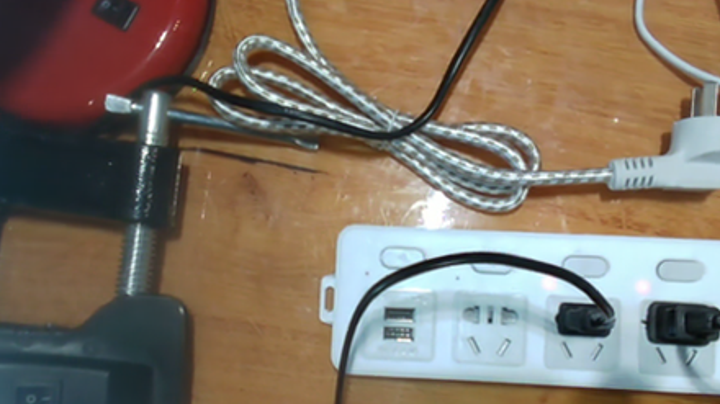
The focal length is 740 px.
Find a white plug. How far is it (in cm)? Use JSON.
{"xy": [707, 157], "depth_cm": 34.0}
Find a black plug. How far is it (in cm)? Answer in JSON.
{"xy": [681, 323], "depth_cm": 32.1}
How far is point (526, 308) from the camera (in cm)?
34.0
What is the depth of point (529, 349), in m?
0.34
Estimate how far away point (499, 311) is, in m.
0.34
